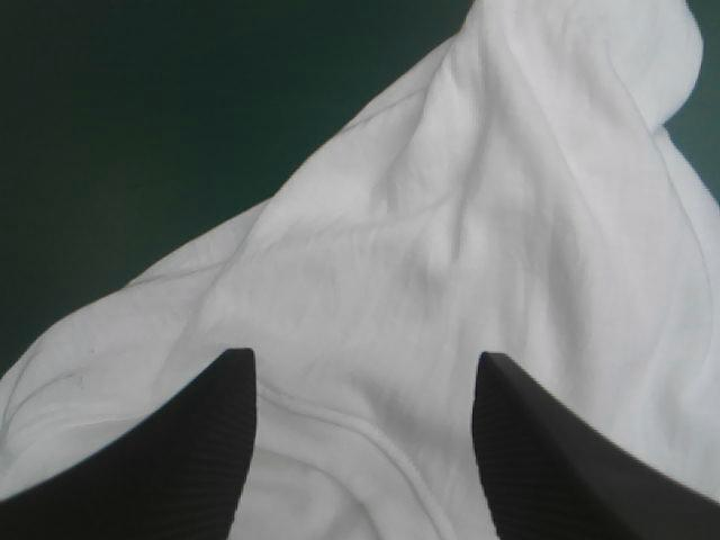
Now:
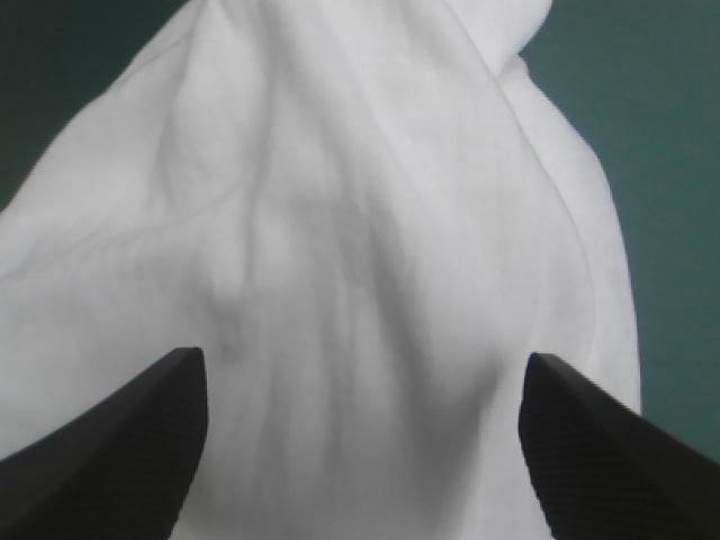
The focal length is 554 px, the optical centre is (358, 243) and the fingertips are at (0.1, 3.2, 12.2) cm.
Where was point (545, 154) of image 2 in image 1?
[681, 201]
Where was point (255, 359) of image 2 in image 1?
[450, 321]
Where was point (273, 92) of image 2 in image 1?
[487, 134]
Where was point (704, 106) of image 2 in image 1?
out of view
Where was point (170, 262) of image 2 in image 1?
[397, 244]
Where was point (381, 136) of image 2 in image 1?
[568, 168]
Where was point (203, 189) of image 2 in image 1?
[420, 198]
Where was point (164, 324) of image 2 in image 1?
[383, 289]
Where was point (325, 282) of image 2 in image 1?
[508, 271]
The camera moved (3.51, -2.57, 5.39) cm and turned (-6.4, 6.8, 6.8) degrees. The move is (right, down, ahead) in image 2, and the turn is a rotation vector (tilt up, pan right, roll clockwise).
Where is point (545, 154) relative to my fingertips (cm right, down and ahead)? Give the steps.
Same point in image 1: (681, 201)
Lens distortion: too large to triangulate
Depth by eye ≈ 15.8 cm
Right of the camera = (x − centre x) × depth ÷ focal length = (545 − 358) × 15.8 ÷ 554 = 5.3 cm
Down from the camera = (y − centre y) × depth ÷ focal length = (154 − 243) × 15.8 ÷ 554 = -2.5 cm
From the fingertips = (right, down, depth) − fingertips = (5.3, -2.5, 15.8) − (0.1, 3.2, 12.2) = (5.2, -5.7, 3.6) cm
If I closed now, would that point be between the fingertips? no
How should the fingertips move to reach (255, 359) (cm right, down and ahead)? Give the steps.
Same point in image 1: (450, 321)
Lens distortion: small
Without the rotation = (450, 321) rotated by (6.4, -6.8, -6.8) degrees = (388, 251)
Disparity in x = 388 − 255 = 133 px
Pixels from centre = 388 − 358 = 30 px
Depth = (focal length × move right − pixels from centre × move ahead) ÷ disparity = (554 × 3.51 − 30 × 5.39) ÷ 133 = (1944.54 − 161.7) ÷ 133 = 1782.84 ÷ 133 = 13.4 cm
Right of the camera = (x − centre x) × depth ÷ focal length = (255 − 358) × 13.4 ÷ 554 = -2.5 cm
Down from the camera = (y − centre y) × depth ÷ focal length = (359 − 243) × 13.4 ÷ 554 = 2.8 cm
From the fingertips = (right, down, depth) − fingertips = (-2.5, 2.8, 13.4) − (0.1, 3.2, 12.2) = (-2.6, -0.4, 1.2) cm
If I closed now, would that point be between the fingertips? maybe
